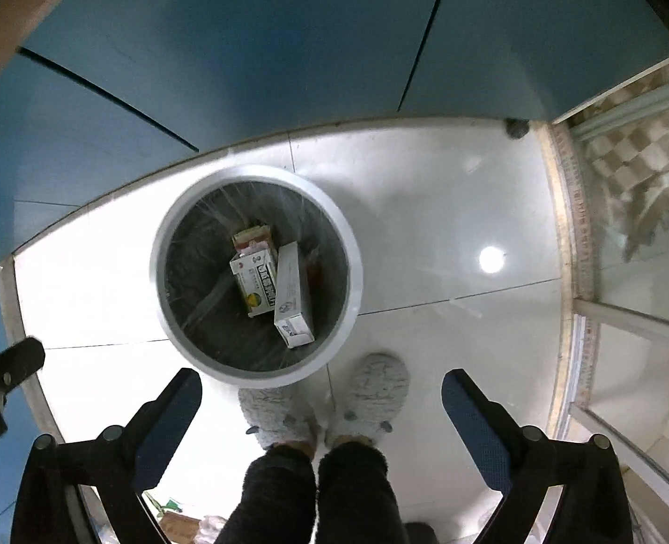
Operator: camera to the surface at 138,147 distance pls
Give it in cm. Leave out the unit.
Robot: 34.8
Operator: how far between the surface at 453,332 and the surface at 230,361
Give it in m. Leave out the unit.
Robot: 0.445
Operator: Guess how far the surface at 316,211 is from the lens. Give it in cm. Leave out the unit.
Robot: 31.3
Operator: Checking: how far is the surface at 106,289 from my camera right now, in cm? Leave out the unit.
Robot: 57.5
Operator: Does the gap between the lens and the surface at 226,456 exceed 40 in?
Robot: No
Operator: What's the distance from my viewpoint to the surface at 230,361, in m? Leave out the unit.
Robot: 0.339
